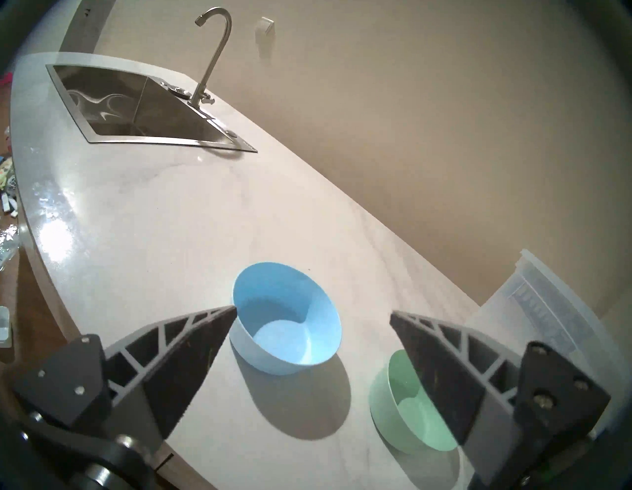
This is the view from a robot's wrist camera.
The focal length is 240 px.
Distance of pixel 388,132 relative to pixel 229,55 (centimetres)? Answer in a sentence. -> In the real scene, pixel 229,55 and pixel 388,132 are separated by 94.0 centimetres, point to point.
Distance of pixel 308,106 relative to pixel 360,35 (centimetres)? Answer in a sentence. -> In the real scene, pixel 360,35 and pixel 308,106 are separated by 38.6 centimetres, point to point.
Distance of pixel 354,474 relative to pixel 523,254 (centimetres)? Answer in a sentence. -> In the real scene, pixel 523,254 and pixel 354,474 are separated by 42.5 centimetres, point to point.
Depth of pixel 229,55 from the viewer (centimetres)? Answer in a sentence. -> Pixel 229,55 has a depth from the camera of 113.5 centimetres.
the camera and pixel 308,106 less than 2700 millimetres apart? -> yes
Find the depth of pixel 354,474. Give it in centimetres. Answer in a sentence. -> Pixel 354,474 is at a depth of 17.7 centimetres.
